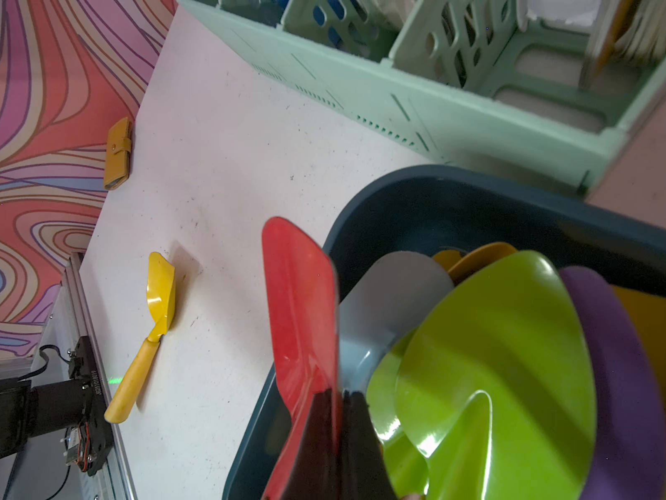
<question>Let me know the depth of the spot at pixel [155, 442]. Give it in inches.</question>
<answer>14 inches</answer>
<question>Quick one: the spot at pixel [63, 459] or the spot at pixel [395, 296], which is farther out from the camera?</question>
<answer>the spot at pixel [63, 459]</answer>
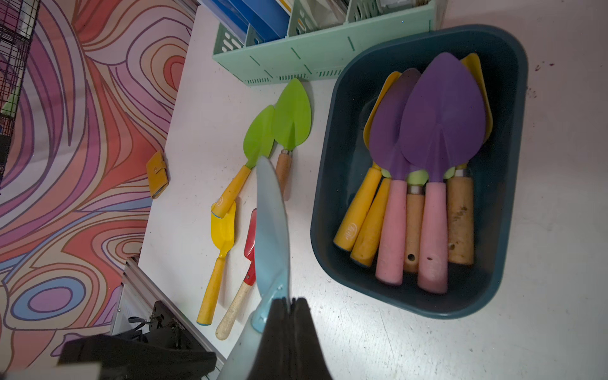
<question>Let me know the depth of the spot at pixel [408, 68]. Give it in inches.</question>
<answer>10 inches</answer>
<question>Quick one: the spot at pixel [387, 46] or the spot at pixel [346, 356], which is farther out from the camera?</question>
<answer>the spot at pixel [346, 356]</answer>
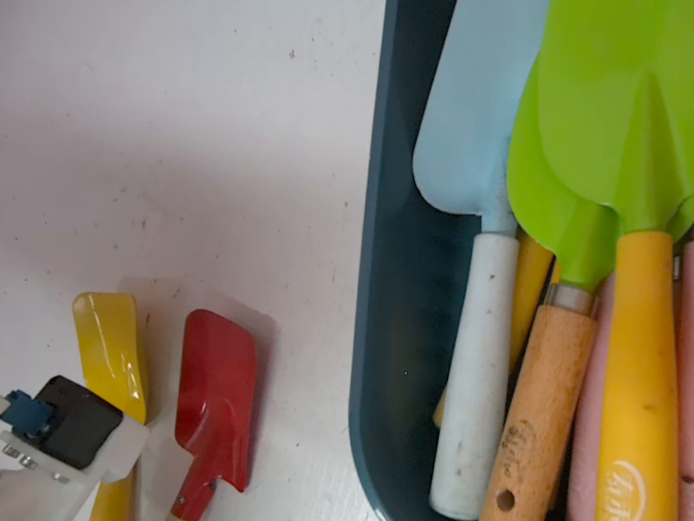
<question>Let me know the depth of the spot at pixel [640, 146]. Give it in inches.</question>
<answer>6 inches</answer>
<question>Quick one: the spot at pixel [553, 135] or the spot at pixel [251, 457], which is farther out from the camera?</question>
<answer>the spot at pixel [251, 457]</answer>
